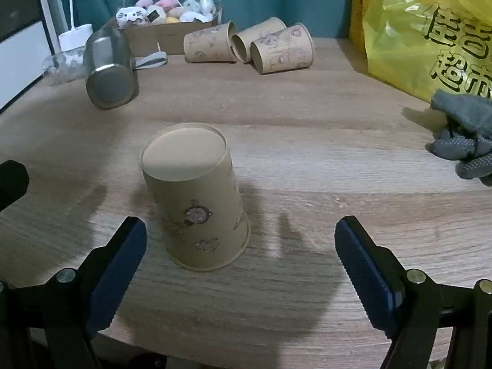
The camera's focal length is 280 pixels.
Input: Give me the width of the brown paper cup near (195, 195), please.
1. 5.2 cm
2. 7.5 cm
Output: 1.
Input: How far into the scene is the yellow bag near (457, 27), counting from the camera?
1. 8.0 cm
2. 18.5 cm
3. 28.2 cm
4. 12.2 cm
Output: 3.
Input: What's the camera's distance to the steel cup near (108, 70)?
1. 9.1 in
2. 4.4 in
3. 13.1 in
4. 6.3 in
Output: 3.
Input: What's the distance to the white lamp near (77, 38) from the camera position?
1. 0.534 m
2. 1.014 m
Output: 1.
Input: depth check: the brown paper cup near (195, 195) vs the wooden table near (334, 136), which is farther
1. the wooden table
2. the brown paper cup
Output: 1.
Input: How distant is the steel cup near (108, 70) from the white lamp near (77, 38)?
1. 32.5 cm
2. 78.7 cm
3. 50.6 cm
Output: 1.
